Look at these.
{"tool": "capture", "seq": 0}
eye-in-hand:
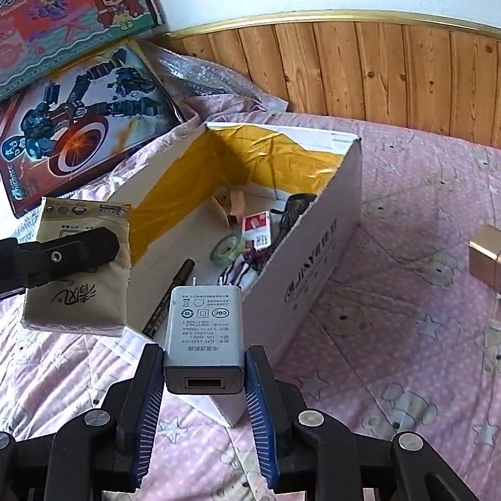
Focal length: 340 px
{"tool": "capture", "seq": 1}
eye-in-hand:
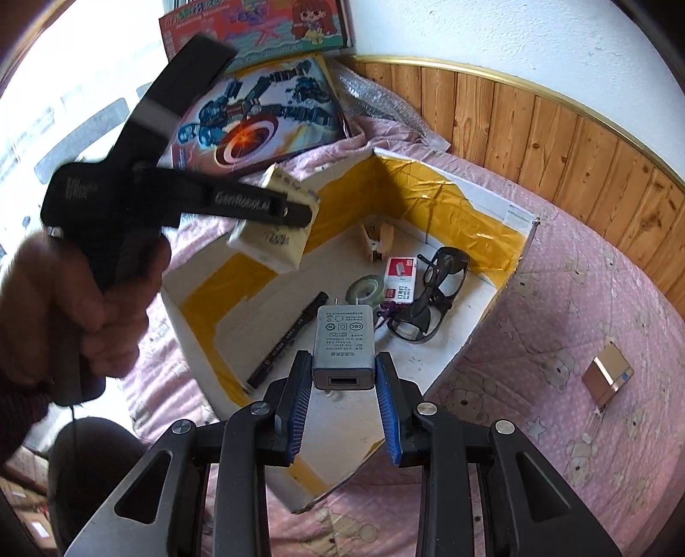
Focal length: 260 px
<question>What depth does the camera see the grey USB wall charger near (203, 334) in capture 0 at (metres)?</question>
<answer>It's about 0.122 m away.</answer>
